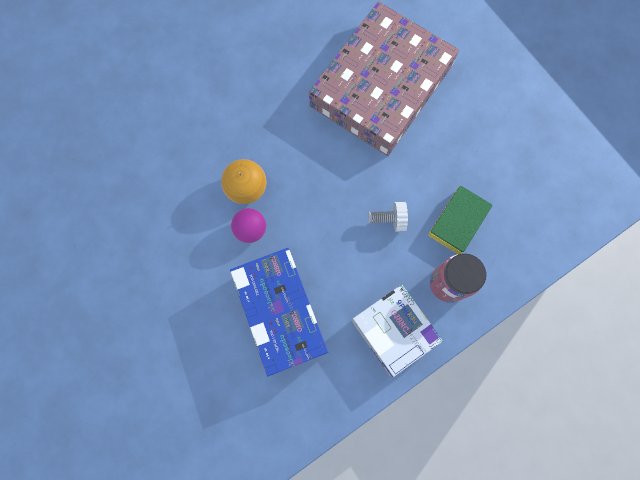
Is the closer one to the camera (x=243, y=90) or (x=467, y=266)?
(x=467, y=266)

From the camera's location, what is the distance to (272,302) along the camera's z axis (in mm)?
770

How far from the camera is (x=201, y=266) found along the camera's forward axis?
84.9cm

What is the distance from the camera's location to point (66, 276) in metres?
0.847

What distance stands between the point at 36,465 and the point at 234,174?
536mm

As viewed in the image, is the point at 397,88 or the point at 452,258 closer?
the point at 452,258

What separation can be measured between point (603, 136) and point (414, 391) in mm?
820

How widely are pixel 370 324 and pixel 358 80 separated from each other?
403mm

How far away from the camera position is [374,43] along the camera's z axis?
876mm

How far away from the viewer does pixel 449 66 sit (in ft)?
2.924

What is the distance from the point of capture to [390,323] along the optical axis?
78.2 cm

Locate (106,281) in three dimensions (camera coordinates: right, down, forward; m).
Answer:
(-0.350, 0.068, 0.845)

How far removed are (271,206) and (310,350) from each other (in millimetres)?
257

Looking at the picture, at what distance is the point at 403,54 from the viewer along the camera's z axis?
87.1 cm

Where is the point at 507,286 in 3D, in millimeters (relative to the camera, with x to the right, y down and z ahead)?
(305, 76, 839)

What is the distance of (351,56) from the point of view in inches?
34.29

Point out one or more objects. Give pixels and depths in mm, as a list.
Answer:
- jar (458, 278): 735 mm
